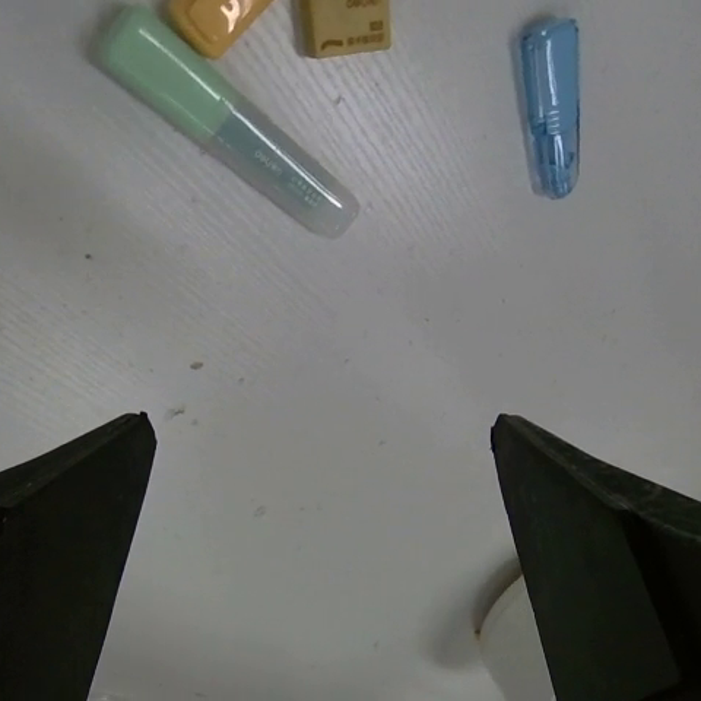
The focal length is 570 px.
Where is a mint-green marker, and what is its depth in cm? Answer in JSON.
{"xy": [140, 51], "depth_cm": 19.0}
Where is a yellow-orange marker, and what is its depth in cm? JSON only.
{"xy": [209, 25], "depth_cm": 19.6}
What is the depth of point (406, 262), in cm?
29.2
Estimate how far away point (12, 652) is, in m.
0.09
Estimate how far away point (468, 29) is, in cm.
24.7
